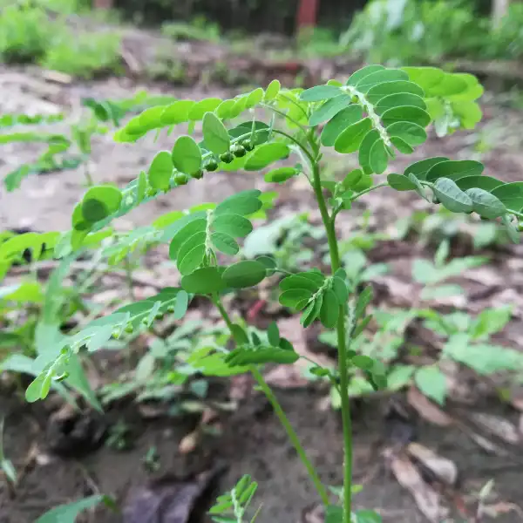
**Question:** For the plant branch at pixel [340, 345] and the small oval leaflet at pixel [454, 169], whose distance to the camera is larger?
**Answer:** the plant branch

